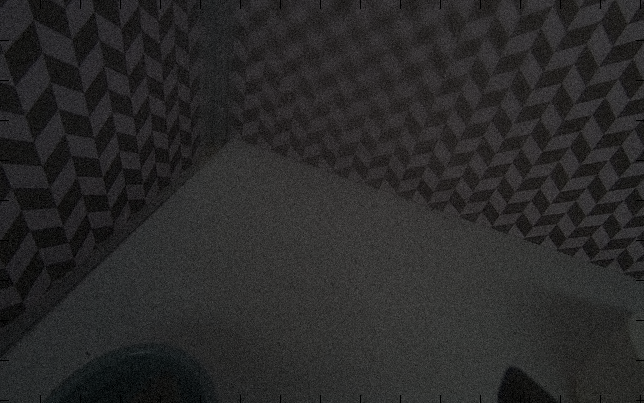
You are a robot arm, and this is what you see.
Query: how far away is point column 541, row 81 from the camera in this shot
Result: 39.2 cm
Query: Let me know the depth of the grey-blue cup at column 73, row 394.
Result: 15.1 cm
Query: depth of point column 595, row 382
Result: 28.6 cm
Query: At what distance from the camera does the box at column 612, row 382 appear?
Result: 26.9 cm
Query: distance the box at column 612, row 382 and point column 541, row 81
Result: 30.0 cm
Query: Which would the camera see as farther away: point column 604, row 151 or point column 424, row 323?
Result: point column 604, row 151
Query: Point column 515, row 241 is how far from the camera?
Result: 46.0 cm
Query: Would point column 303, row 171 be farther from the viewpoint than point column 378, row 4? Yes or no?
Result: yes
